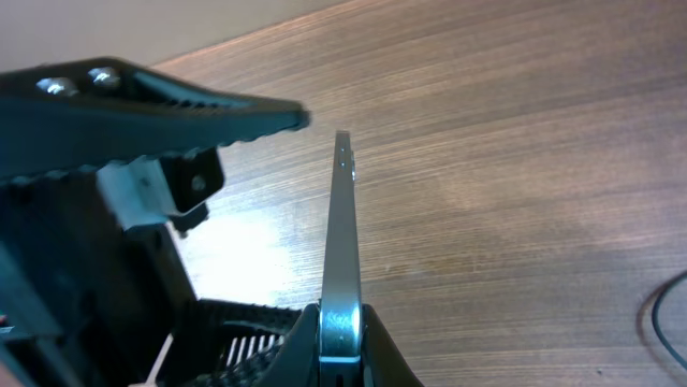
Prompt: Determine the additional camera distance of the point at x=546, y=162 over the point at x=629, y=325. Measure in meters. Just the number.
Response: 0.057

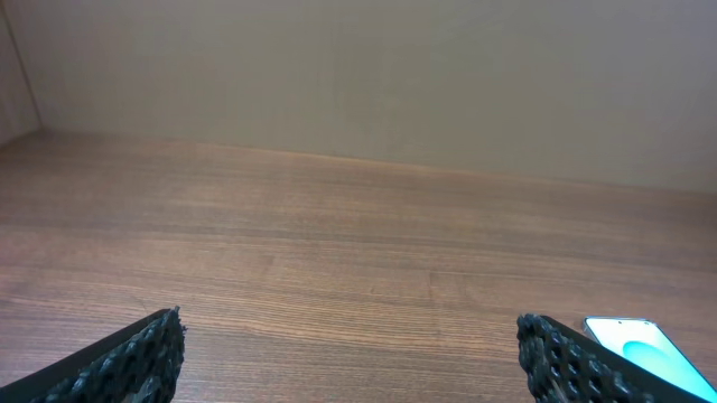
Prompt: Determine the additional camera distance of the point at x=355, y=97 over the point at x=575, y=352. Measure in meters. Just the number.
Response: 0.509

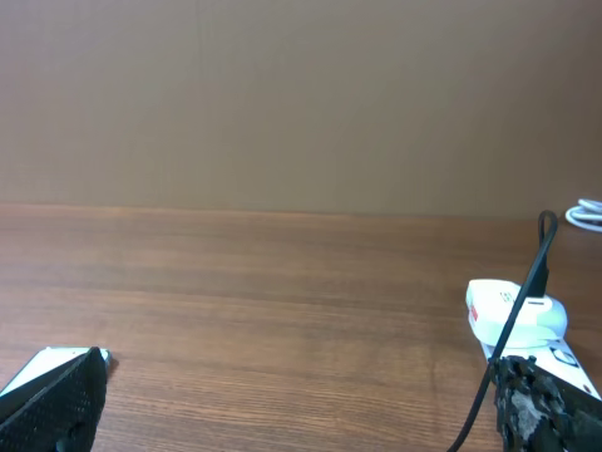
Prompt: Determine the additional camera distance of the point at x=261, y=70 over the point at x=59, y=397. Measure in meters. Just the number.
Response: 0.492

